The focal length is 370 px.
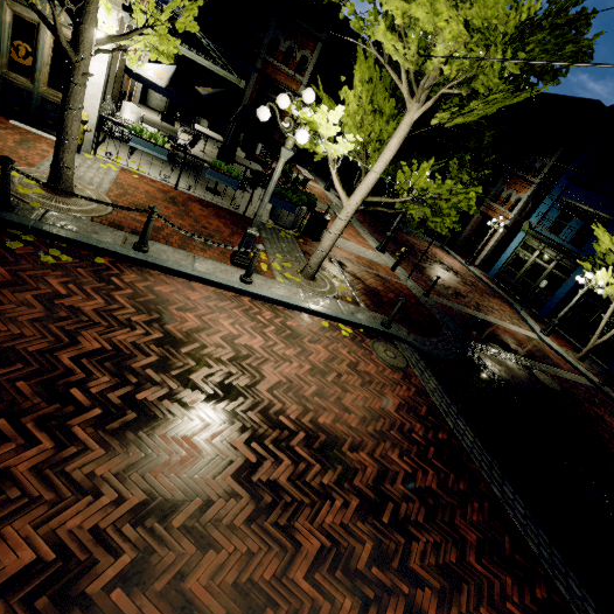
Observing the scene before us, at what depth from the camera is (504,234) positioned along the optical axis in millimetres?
26746

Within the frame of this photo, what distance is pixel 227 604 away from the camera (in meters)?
3.04

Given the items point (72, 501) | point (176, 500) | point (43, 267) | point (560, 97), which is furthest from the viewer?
point (560, 97)

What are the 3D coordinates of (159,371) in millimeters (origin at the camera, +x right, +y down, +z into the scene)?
(-1898, 849, 4899)

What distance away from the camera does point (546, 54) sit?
21.6 feet

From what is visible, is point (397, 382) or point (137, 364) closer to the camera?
point (137, 364)

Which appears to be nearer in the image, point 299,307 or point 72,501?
point 72,501

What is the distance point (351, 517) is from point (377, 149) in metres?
7.55

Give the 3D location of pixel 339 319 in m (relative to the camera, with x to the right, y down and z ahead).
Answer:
(0.75, 0.30, 8.51)

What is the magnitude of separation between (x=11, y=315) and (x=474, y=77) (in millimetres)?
7165

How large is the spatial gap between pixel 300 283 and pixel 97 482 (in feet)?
20.8

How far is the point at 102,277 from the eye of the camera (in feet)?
19.9

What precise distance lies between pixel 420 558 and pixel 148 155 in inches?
497

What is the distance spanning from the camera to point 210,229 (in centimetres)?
944

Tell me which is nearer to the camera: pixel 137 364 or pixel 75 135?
pixel 137 364

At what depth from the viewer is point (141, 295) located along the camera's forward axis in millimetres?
6105

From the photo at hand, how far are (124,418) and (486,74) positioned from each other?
7119 millimetres

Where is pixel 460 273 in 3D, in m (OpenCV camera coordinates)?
(9.21, -1.95, 22.01)

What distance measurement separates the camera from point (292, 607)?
322 centimetres

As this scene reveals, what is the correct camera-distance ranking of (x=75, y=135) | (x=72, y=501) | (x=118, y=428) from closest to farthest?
(x=72, y=501) → (x=118, y=428) → (x=75, y=135)

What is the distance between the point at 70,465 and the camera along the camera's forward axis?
3.46 meters

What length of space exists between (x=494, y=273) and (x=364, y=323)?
20662 mm

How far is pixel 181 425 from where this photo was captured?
14.3 feet
